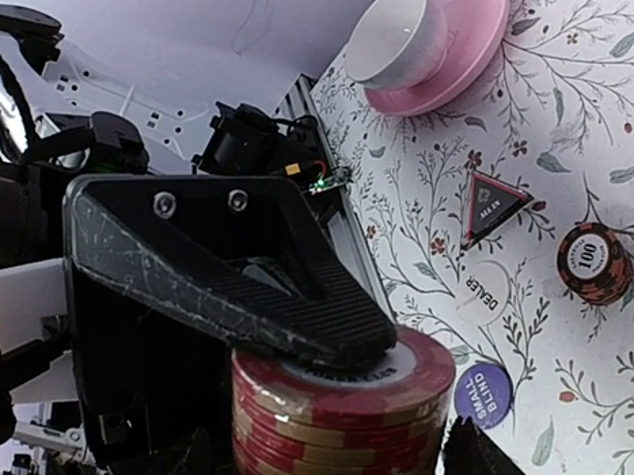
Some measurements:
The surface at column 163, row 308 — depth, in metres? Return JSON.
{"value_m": 0.089}
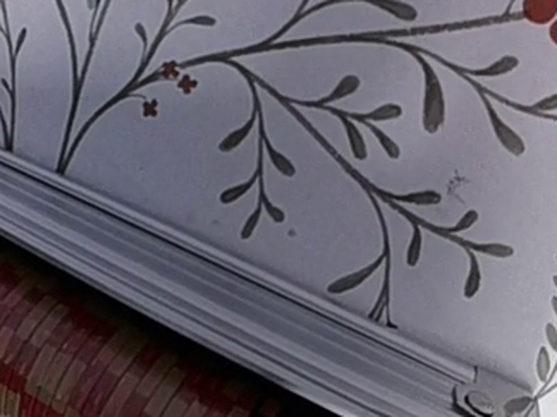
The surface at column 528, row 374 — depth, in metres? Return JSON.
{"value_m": 0.110}
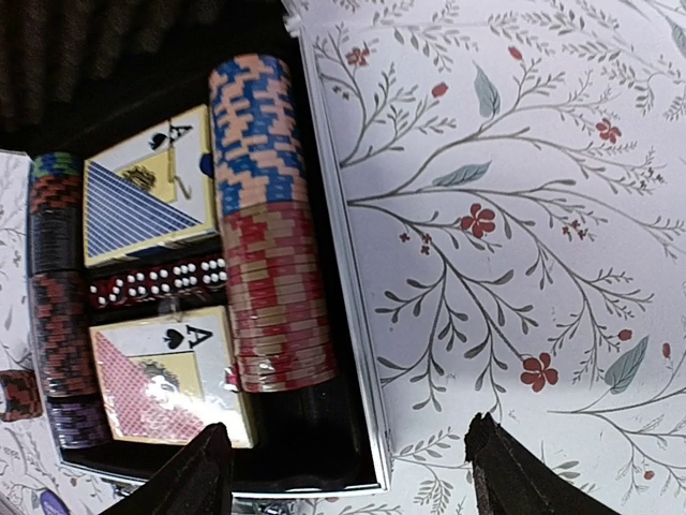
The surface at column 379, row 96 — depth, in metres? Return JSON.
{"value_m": 0.171}
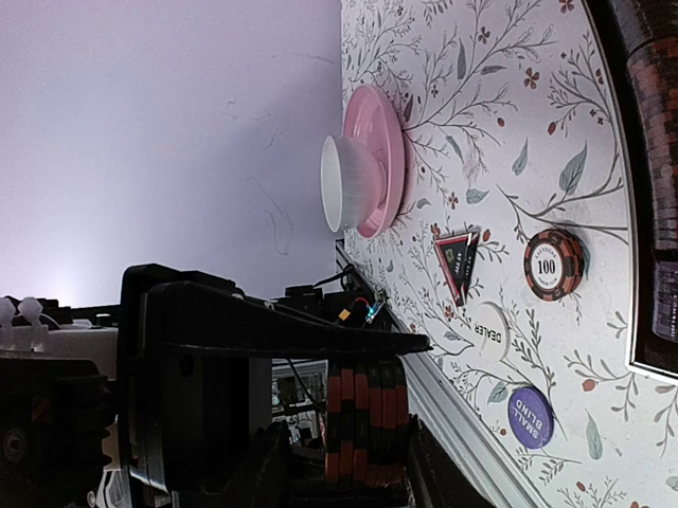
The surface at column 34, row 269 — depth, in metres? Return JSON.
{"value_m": 0.601}
